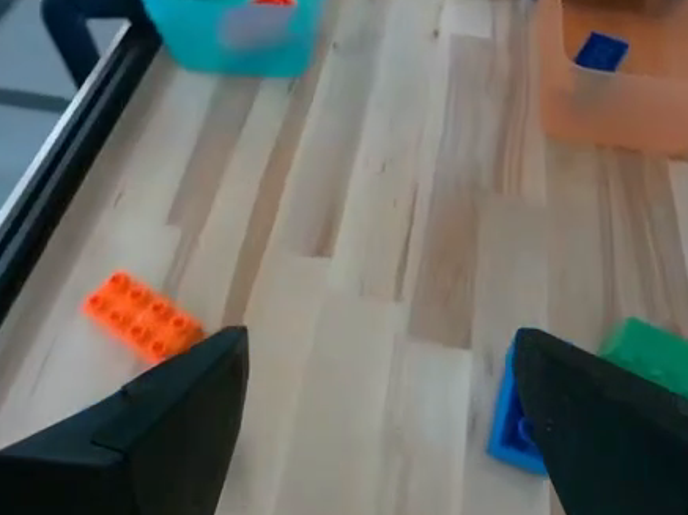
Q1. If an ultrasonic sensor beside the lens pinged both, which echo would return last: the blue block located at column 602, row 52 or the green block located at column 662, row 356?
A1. the blue block

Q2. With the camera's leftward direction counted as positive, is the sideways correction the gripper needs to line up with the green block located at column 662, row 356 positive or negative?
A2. negative

